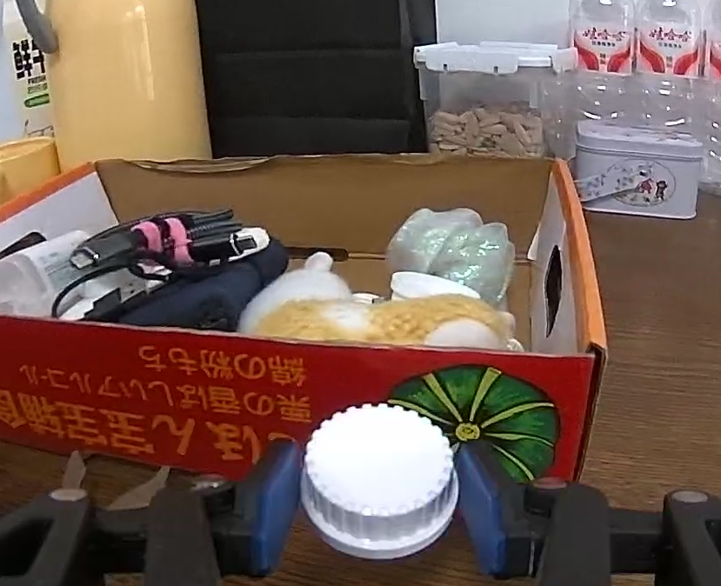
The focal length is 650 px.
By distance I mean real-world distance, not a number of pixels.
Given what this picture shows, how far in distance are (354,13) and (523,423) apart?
43.4 centimetres

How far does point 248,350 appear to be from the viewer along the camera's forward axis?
0.643 ft

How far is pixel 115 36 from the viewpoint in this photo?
45.7 centimetres

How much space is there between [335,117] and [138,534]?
1.674 ft

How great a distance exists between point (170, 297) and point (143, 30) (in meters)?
0.31

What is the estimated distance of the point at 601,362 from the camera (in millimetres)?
176

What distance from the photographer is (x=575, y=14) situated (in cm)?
52.8

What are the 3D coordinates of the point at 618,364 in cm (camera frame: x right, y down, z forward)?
(12.5, 3.5, 29.6)

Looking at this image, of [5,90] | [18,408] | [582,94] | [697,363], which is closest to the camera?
[18,408]

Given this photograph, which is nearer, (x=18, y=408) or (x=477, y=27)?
(x=18, y=408)

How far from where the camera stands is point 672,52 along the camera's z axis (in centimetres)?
49.3

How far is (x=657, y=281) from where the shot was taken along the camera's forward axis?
0.38 m

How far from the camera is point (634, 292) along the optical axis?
1.191 feet

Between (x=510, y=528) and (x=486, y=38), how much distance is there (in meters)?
0.59

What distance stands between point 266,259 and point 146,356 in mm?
122

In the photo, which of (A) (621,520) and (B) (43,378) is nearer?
(A) (621,520)

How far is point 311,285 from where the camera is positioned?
27.8 centimetres

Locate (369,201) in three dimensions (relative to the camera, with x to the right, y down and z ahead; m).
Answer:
(0.005, -0.057, 0.403)

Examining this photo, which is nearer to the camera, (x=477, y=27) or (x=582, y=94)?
(x=582, y=94)

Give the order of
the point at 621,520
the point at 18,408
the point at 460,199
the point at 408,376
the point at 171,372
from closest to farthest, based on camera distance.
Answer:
the point at 621,520 → the point at 408,376 → the point at 171,372 → the point at 18,408 → the point at 460,199

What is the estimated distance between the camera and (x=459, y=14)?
1.955 ft

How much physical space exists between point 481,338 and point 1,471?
0.21 metres

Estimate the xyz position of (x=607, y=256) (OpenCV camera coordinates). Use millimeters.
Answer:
(166, -25, 415)
